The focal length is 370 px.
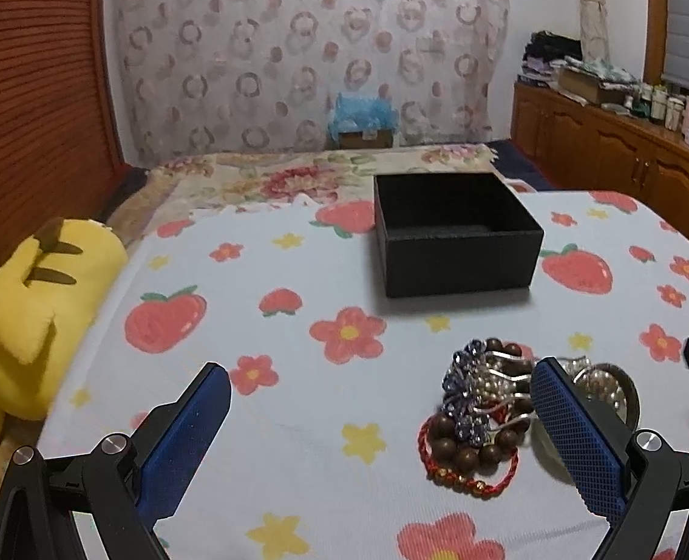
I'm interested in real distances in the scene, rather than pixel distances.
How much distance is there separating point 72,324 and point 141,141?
1.914 metres

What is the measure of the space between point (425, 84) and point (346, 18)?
60.0 cm

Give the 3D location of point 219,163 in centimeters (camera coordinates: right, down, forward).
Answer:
(-48.8, -43.9, 133.0)

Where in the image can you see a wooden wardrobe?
(18, 59)

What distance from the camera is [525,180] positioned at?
1.167m

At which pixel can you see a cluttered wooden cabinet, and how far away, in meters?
(655,150), 1.010 meters

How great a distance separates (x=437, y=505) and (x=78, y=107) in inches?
49.26

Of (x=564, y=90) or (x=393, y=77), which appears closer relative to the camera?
(x=564, y=90)

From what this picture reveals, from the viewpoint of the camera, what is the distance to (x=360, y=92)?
1957 mm

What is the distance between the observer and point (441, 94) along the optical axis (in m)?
1.943

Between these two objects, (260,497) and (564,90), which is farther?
(564,90)

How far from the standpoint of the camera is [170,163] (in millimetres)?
1306

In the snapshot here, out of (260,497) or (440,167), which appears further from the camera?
(440,167)

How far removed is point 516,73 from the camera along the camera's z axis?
1.893 metres

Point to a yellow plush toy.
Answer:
[39,308]

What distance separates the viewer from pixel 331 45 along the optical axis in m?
1.767

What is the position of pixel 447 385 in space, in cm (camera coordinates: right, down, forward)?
(6.2, 6.6, 21.7)

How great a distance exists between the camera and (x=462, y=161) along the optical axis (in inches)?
51.54

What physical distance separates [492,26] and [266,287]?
2.212m

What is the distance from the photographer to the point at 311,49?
176.9 centimetres

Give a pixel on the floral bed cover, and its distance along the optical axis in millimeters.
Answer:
[285,177], 1263 millimeters
